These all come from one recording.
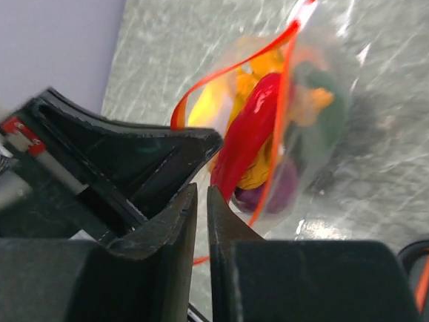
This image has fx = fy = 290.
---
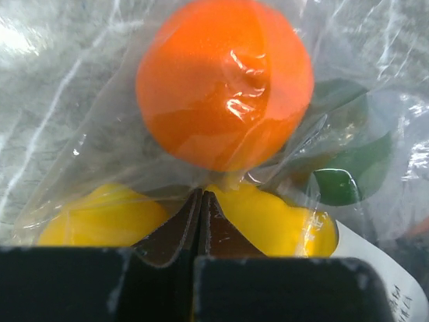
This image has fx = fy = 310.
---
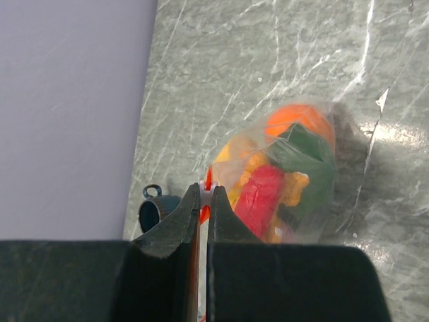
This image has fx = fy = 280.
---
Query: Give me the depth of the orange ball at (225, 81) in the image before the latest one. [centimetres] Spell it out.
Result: twelve centimetres
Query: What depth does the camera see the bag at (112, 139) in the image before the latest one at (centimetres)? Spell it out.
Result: sixteen centimetres
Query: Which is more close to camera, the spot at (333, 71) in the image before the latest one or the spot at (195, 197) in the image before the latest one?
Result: the spot at (195, 197) in the image before the latest one
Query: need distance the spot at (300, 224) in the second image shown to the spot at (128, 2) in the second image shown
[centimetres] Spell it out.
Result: fourteen centimetres
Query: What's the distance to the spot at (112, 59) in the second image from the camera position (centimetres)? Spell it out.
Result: fifteen centimetres
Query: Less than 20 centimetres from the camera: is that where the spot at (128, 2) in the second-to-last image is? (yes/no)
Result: yes
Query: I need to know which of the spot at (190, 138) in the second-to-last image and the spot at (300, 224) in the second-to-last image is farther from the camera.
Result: the spot at (300, 224) in the second-to-last image
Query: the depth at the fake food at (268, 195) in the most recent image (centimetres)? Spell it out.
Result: twenty-two centimetres
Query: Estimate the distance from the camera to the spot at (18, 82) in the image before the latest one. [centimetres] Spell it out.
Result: fourteen centimetres
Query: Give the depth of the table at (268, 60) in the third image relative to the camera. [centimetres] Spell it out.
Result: forty-two centimetres
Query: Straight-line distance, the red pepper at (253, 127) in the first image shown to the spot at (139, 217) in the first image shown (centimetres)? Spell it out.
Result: ten centimetres
